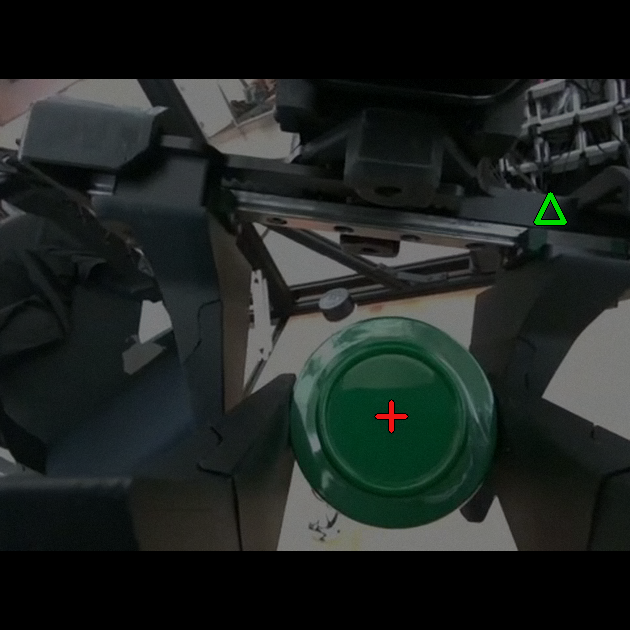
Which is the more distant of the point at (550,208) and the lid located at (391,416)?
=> The farther one is the point at (550,208).
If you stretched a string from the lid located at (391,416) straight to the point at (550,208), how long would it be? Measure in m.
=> ~0.080 m
